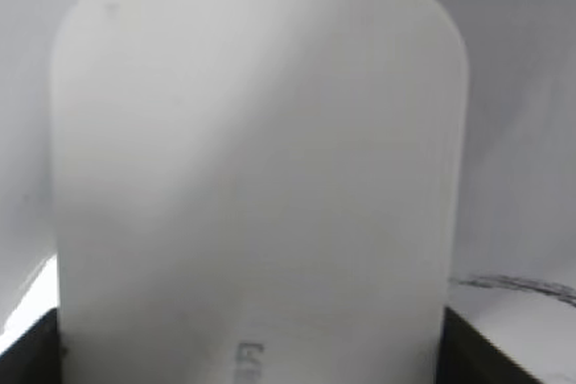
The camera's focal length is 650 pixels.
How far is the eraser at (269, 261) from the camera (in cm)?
10.1
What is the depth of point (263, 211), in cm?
9.9
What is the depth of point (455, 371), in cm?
9.5
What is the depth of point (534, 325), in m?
0.150
